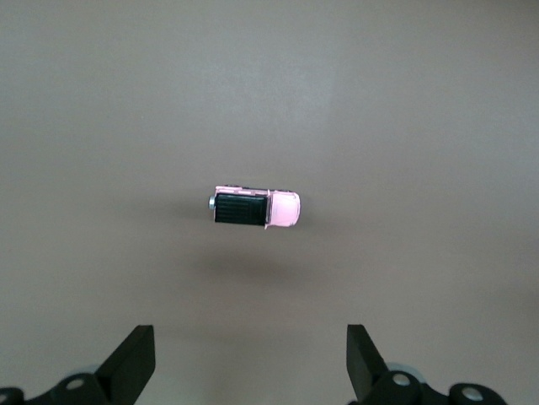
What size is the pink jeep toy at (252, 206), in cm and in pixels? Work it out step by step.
Actual size ≈ 13.2 cm
Endpoints: (209, 203), (299, 211)
Size in pixels = sqrt((299 - 209)^2 + (211 - 203)^2) = 90 px
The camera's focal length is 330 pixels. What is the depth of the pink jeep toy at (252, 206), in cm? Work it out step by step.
Distance = focal length * actual size / size in pixels = 330 * 13.2 / 90 = 48.4 cm
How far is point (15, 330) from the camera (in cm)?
52.0
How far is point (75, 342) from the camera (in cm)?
52.8
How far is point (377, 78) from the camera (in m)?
0.469
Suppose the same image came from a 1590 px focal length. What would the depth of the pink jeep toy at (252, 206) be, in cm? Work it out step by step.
Distance = focal length * actual size / size in pixels = 1590 * 13.2 / 90 = 233.2 cm
